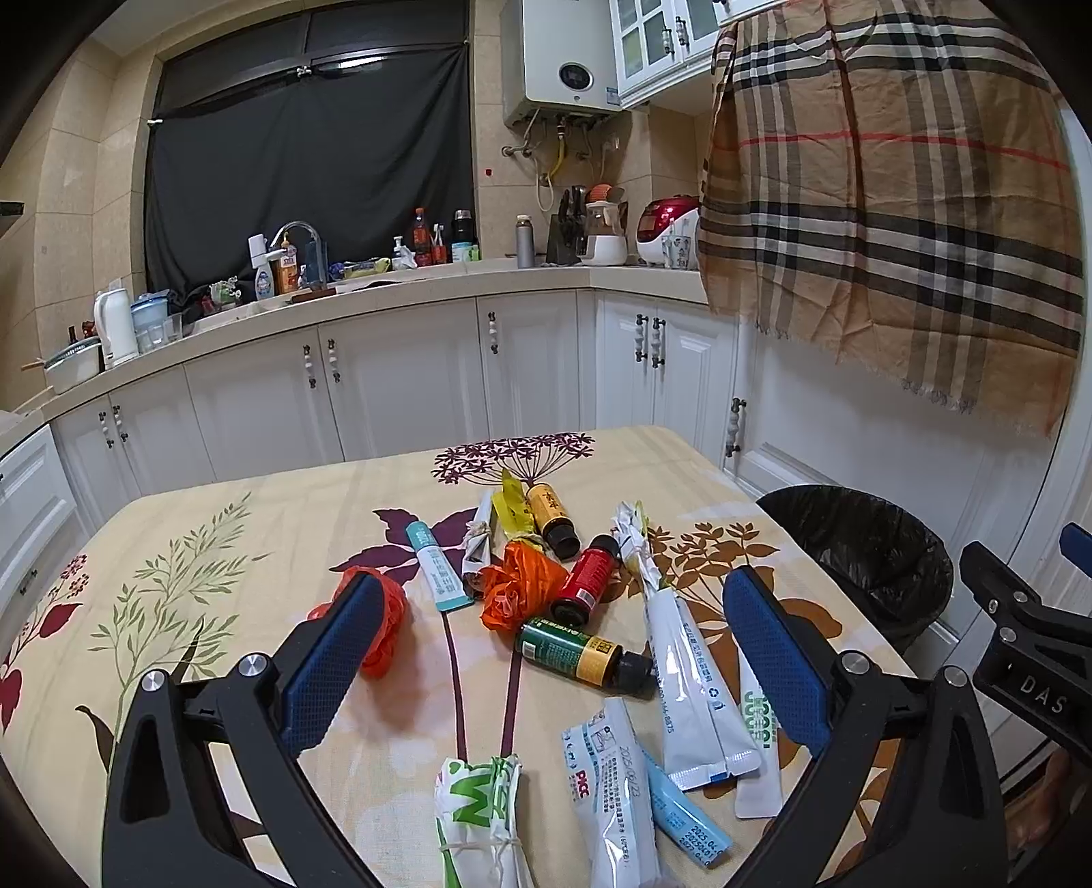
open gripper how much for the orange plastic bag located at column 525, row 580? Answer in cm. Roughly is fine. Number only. 4
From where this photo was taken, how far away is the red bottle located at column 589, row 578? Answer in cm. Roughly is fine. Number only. 24
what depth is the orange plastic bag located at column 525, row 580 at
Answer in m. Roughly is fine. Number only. 0.23
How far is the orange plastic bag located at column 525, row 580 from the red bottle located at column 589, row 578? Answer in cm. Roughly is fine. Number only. 4
